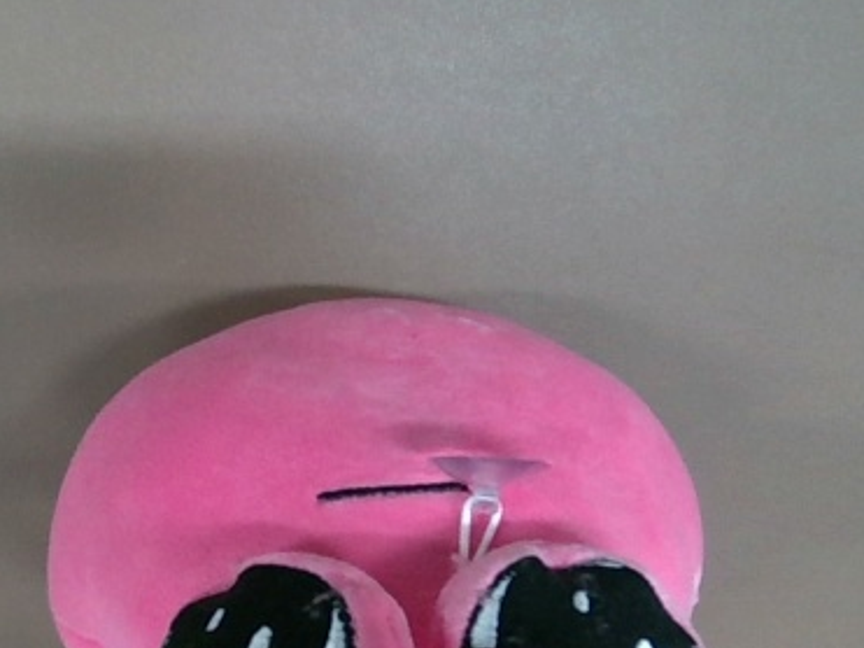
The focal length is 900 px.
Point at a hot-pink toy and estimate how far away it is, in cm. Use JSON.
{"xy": [352, 516], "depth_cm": 19.4}
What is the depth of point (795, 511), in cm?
33.4
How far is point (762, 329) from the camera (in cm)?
31.1
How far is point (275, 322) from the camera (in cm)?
24.0
